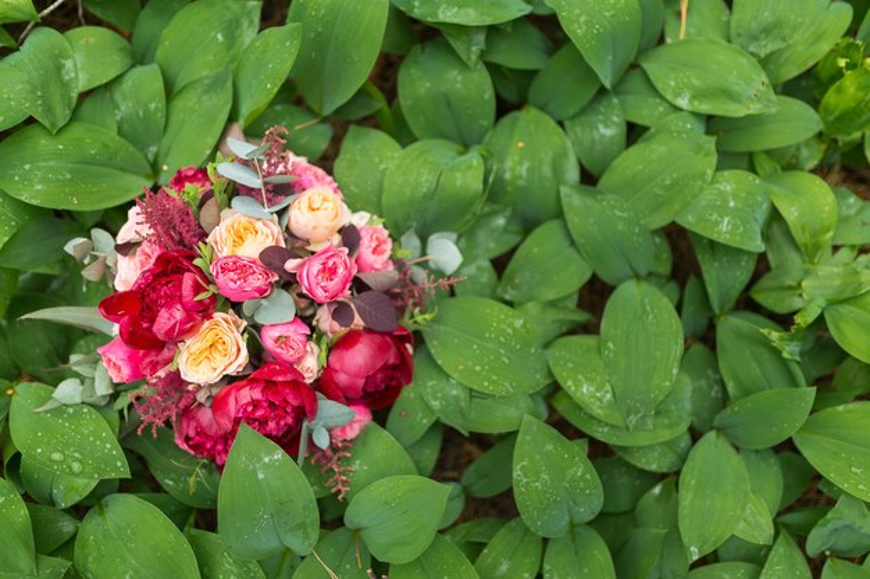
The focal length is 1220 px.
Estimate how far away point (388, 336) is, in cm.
110.9
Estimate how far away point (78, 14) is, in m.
1.264
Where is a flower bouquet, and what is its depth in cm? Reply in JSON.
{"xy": [257, 306], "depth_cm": 106.4}
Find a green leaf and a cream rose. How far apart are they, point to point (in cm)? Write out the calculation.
Green leaf: at (639, 347), depth ≈ 118.2 cm
Cream rose: at (243, 235), depth ≈ 104.4 cm
Difference in the image plane ≈ 37.7 cm
Depth difference = 118.2 - 104.4 = 13.8 cm
Straight-line distance = √(difference in the image plane² + depth difference²) = √(37.7² + 13.8²) = 40.1 cm
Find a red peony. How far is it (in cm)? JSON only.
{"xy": [161, 303], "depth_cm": 101.5}
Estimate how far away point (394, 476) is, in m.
1.116
